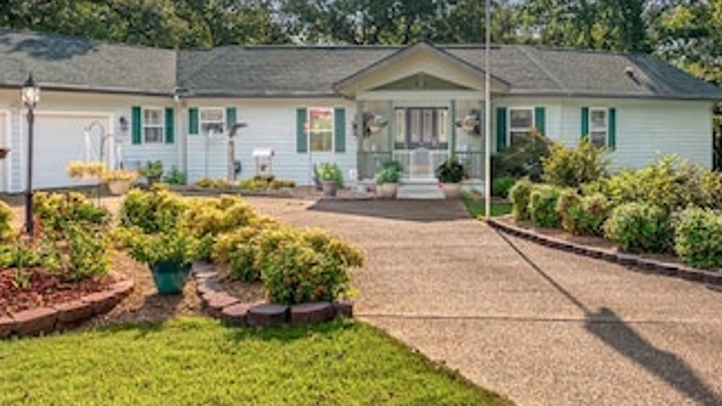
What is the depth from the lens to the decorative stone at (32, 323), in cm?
592.2
